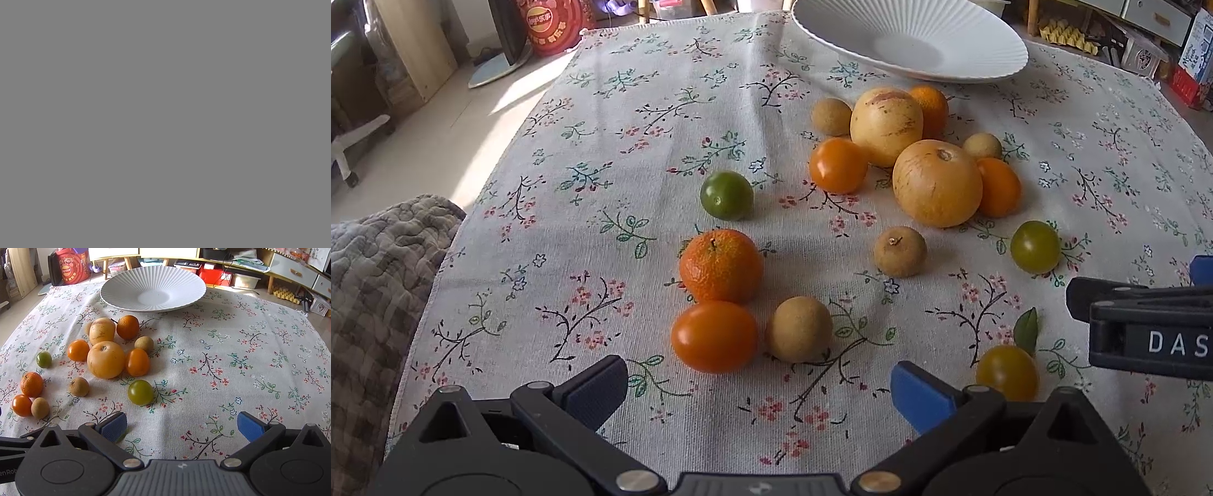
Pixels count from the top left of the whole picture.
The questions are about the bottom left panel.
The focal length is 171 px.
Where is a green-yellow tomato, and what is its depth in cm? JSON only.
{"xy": [140, 392], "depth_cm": 18.0}
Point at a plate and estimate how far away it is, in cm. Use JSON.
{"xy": [153, 288], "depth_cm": 34.6}
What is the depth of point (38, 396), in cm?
17.4
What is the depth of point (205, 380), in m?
0.216
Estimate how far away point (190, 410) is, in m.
0.189
